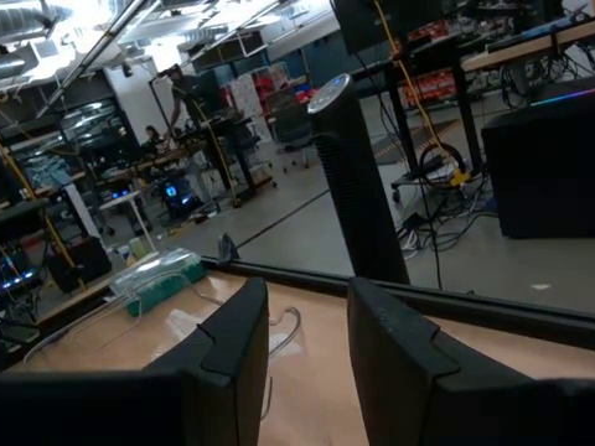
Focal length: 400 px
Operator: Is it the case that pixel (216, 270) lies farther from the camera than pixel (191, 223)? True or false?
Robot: false
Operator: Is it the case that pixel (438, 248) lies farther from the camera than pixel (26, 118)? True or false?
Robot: false
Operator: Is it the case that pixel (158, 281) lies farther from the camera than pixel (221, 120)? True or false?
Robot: false
